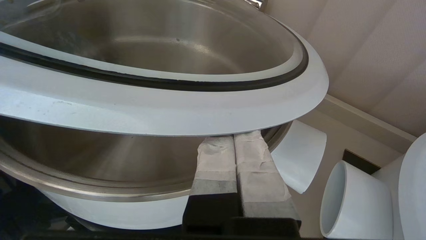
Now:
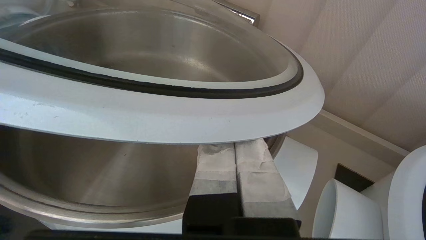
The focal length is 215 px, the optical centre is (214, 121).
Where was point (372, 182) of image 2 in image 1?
[379, 167]
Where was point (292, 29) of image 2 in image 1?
[301, 11]
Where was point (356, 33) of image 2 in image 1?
[368, 14]
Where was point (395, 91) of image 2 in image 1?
[406, 75]
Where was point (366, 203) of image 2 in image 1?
[376, 184]
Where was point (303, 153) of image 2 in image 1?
[312, 135]
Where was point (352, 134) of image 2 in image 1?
[359, 120]
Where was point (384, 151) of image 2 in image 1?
[392, 137]
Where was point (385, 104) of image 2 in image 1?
[395, 89]
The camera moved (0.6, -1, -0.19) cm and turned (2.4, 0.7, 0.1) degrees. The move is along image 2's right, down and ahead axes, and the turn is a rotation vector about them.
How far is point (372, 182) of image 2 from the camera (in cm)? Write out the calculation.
Match in image 1: (379, 167)
Lens distortion: small
With the camera's turn undone = (379, 167) rotated by (-2.4, -0.7, -0.1) degrees = (377, 176)
Disparity in y = 176 - 182 = -6 px, too small to triangulate
Estimated depth ~ 33.9 cm
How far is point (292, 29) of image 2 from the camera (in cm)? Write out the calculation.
Match in image 1: (301, 11)
Lens distortion: small
With the camera's turn undone = (301, 11) rotated by (-2.4, -0.7, -0.1) degrees = (296, 22)
Disparity in y = 22 - 29 = -7 px, too small to triangulate
Estimated depth ~ 34.3 cm
